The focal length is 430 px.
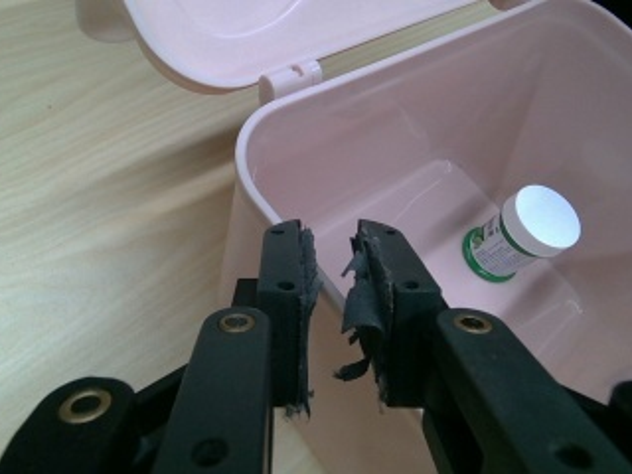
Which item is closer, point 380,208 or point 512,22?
point 512,22

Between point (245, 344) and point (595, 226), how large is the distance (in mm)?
272

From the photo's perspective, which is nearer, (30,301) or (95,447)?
(95,447)

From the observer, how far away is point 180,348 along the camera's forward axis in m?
0.211

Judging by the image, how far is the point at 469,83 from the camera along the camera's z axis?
231mm

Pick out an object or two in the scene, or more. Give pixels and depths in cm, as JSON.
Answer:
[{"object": "white cap", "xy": [520, 234], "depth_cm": 23.7}]

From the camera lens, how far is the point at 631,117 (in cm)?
22.9

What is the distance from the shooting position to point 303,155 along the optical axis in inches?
6.62

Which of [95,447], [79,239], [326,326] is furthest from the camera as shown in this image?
[79,239]

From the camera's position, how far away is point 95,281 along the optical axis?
21.4 centimetres

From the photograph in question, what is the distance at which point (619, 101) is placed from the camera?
229mm

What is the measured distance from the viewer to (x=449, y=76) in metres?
0.204

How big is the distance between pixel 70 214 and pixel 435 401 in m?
0.220

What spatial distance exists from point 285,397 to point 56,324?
171mm

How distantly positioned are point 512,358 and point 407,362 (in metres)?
0.021

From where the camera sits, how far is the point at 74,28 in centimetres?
28.7

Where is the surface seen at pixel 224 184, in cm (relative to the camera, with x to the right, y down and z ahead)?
(-5.7, -3.2, 26.2)

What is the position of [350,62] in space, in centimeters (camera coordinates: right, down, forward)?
(2.8, -14.3, 35.2)
